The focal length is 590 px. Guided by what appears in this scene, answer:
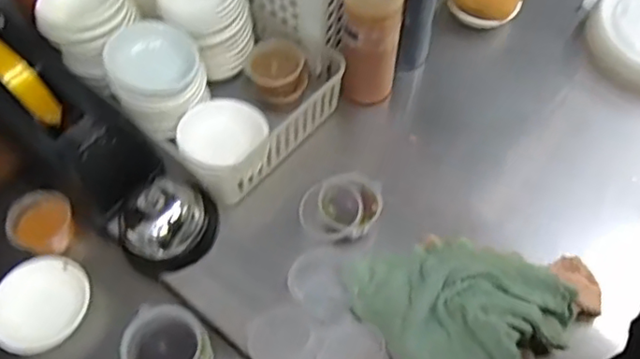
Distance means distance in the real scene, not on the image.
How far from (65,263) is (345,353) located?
23.5 centimetres

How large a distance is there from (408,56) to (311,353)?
0.30 meters

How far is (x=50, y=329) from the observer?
446 mm

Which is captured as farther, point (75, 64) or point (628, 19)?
point (628, 19)

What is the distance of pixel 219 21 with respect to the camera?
517 millimetres

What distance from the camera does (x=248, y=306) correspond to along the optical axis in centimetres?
47.0

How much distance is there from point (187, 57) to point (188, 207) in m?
0.12

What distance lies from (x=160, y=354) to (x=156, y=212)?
0.418ft

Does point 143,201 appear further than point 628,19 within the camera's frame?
No

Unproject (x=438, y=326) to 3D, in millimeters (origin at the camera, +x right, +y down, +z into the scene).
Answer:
(83, 103, 414)

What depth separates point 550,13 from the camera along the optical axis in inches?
31.36

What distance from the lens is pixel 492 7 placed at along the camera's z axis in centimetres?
60.0

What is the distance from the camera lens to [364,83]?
0.55 meters

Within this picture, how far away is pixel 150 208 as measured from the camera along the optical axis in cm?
47.9

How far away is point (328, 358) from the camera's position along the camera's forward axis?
0.44m

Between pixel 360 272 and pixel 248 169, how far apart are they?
125mm

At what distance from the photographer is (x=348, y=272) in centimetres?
47.7

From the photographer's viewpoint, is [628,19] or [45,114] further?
[628,19]

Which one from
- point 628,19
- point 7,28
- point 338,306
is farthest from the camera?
point 628,19

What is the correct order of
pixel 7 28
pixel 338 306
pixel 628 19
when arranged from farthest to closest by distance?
pixel 628 19, pixel 7 28, pixel 338 306

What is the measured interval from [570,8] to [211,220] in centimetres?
56.8

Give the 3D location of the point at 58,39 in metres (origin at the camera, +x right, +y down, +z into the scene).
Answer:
(-0.216, -0.116, 0.491)

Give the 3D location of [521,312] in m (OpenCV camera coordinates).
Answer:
(0.139, 0.092, 0.409)
